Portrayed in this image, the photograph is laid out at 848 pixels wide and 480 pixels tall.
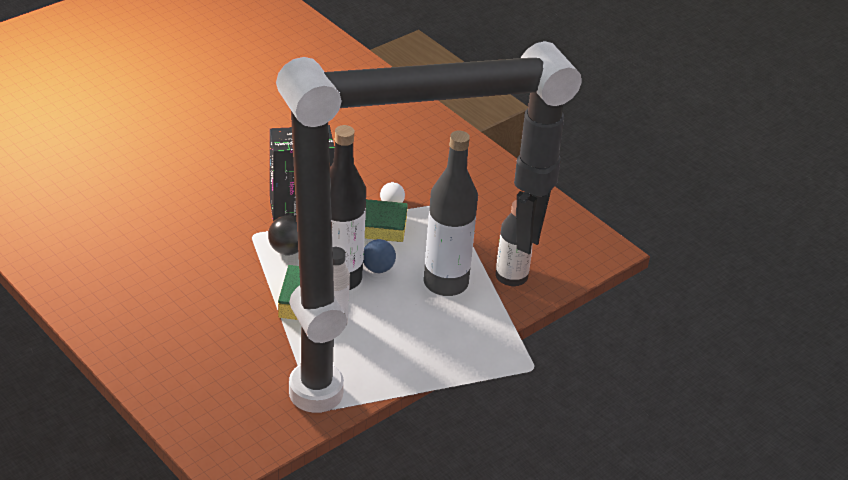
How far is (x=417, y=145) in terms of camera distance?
2.877 m

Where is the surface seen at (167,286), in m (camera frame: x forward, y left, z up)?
(2.548, 0.419, -0.076)

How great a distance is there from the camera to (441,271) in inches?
99.91

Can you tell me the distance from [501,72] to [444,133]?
2.642ft

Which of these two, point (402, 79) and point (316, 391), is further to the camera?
point (316, 391)

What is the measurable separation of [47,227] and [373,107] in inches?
26.36

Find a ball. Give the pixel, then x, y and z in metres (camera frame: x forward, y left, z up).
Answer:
[379, 256], at (2.565, 0.073, -0.027)

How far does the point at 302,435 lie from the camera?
2321 mm

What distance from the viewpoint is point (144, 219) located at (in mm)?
2671

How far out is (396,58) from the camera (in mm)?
4222

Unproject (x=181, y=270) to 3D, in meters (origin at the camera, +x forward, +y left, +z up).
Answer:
(2.579, 0.401, -0.050)

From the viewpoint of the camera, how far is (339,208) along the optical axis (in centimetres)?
244.8

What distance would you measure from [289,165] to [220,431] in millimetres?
506

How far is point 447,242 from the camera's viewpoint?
2.495 metres

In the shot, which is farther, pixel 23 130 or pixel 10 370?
pixel 10 370

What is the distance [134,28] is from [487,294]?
3.299ft

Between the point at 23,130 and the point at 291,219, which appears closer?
the point at 291,219

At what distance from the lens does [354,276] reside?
8.379 feet
